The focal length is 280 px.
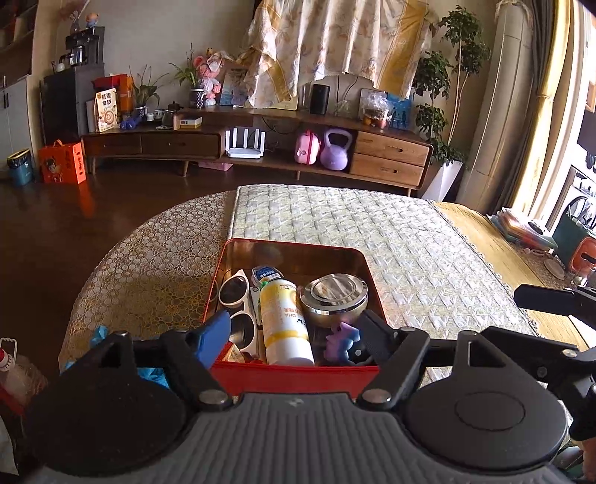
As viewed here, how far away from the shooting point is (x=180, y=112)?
1.539 m

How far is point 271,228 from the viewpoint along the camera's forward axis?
19.71 inches

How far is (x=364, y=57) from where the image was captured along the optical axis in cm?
143.5

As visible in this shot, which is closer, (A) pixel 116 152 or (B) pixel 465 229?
(B) pixel 465 229

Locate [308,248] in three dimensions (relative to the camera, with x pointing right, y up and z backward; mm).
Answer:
(18, 0, -366)

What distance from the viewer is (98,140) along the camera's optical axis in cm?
156.1

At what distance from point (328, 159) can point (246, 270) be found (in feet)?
4.817

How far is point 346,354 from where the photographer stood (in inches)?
9.82

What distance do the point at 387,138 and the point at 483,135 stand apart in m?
0.755

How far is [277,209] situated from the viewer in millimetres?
546

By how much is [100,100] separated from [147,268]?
1.931 meters

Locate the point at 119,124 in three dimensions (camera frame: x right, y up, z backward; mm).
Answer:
(-1332, 941, -1656)

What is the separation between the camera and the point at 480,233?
612mm

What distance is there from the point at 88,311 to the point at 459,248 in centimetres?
68.8

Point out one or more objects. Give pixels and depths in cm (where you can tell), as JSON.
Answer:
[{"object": "round steel container", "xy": [333, 298], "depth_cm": 29.4}, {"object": "red tin box", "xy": [293, 247], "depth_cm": 36.5}, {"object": "patterned tablecloth", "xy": [148, 268], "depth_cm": 38.1}, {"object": "plastic bottle", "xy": [11, 365]}, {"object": "small blue-lidded jar", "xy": [266, 273]}, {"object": "quilted mat", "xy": [372, 231], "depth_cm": 53.8}]

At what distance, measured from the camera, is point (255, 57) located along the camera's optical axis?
1.458 meters

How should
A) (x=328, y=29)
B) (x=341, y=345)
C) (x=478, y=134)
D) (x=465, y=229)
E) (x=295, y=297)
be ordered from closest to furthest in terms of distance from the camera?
1. (x=341, y=345)
2. (x=295, y=297)
3. (x=465, y=229)
4. (x=328, y=29)
5. (x=478, y=134)
